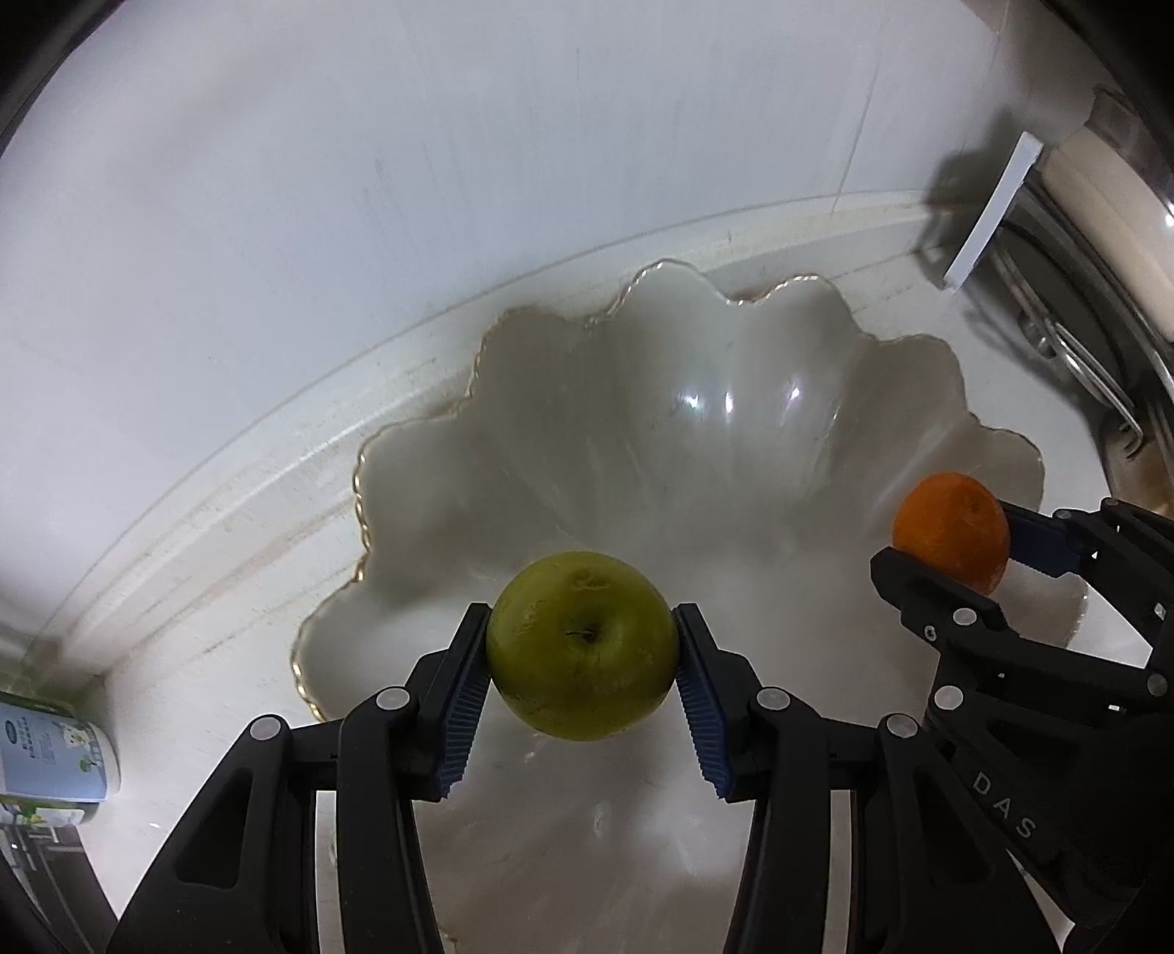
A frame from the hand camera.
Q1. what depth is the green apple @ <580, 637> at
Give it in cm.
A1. 9.1

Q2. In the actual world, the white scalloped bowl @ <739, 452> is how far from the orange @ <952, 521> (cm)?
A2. 9.6

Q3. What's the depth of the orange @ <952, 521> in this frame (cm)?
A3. 10.1

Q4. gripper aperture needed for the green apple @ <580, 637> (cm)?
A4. 4.2

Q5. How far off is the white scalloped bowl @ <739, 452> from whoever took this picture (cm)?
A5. 18.2

